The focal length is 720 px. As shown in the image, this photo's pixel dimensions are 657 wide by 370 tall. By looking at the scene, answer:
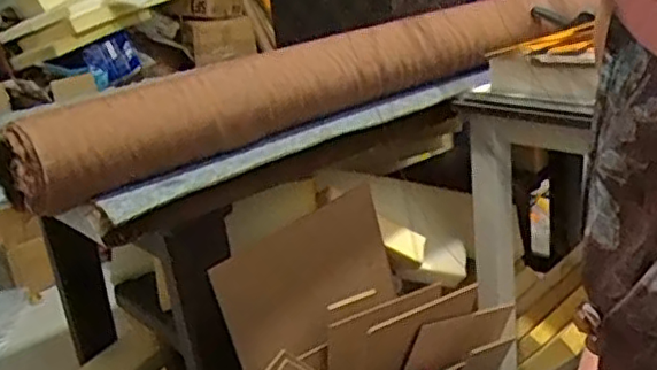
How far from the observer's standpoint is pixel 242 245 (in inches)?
42.32

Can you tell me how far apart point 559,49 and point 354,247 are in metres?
0.450

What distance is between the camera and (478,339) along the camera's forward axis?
1166mm

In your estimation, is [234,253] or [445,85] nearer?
[234,253]

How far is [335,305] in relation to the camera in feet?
3.689

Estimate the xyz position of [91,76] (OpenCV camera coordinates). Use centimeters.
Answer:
(-75.8, -34.7, 229.7)

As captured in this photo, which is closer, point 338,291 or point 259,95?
point 259,95

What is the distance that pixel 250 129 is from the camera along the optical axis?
100.1 centimetres

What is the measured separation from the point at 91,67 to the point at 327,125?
1464 millimetres

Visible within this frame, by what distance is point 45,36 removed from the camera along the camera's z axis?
2.257 metres

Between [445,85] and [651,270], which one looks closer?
[651,270]

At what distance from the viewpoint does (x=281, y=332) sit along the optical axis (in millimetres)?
1108

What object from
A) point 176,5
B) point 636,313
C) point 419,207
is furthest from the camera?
point 176,5

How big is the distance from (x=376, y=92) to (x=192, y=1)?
1635 mm

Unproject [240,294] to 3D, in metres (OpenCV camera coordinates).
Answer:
(-0.130, 0.162, 1.065)

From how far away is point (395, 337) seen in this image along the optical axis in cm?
102.7

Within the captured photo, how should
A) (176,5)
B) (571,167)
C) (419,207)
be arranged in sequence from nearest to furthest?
(419,207), (571,167), (176,5)

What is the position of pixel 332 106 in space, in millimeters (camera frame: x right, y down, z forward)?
(6, -120, 1092)

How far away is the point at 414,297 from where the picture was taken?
46.96 inches

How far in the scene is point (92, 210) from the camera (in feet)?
2.836

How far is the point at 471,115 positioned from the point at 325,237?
32.4cm

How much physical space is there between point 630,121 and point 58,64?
2238mm

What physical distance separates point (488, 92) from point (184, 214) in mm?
570
